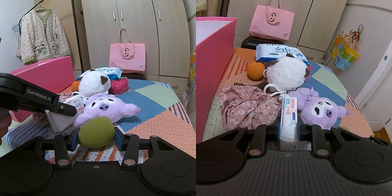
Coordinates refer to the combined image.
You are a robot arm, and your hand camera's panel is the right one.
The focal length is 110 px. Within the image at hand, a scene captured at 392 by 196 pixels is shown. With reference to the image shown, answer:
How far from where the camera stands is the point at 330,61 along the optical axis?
110.2 cm

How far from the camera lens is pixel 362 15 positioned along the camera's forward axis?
64.9cm

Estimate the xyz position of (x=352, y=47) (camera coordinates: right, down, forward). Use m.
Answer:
(0.465, -0.386, 0.748)

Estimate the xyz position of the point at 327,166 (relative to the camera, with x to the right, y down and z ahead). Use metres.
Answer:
(0.017, 0.034, 0.048)

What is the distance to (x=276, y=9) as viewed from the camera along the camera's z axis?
27.33 inches

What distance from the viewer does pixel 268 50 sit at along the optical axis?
0.241 meters

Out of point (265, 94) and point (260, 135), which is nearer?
point (260, 135)

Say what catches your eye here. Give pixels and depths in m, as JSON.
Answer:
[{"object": "slim white tissue pack", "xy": [288, 111], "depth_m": 0.137}, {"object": "white plush", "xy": [286, 72], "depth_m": 0.200}, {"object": "crumpled floral cloth", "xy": [246, 108], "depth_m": 0.136}, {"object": "blue-and-white wipes pack", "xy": [279, 52], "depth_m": 0.244}, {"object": "orange ball", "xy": [255, 71], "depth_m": 0.219}, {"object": "purple plush", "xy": [322, 111], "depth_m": 0.181}]

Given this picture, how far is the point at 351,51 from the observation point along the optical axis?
712 millimetres

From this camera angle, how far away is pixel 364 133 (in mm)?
233

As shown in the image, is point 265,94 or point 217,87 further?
point 217,87

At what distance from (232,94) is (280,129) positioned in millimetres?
87

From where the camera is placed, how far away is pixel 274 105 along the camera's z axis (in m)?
0.155

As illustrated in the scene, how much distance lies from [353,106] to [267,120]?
0.257 meters

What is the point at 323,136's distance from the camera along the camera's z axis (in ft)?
0.264

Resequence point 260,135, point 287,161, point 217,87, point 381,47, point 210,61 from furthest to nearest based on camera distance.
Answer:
1. point 381,47
2. point 217,87
3. point 210,61
4. point 260,135
5. point 287,161

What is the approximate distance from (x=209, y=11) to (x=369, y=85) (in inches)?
59.71

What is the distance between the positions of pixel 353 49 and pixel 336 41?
0.208 meters
